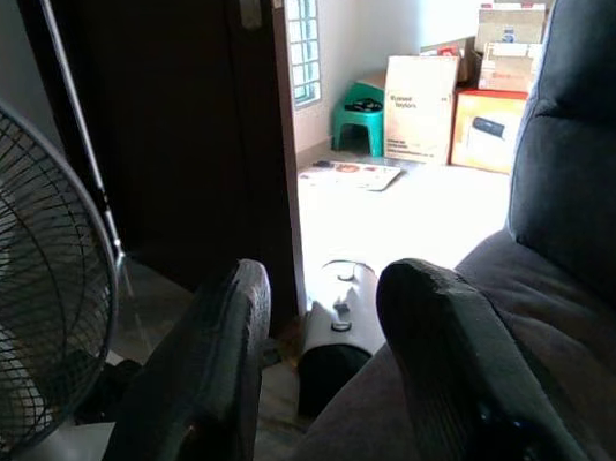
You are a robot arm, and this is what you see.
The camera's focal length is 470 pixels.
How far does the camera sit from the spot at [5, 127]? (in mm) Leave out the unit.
298
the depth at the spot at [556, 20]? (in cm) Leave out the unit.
62.0
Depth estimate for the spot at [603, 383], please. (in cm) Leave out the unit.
46.6
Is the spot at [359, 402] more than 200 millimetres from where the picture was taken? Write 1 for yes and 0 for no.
1
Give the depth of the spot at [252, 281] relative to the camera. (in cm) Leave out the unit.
8.9
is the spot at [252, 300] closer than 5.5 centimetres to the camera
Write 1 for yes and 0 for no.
0
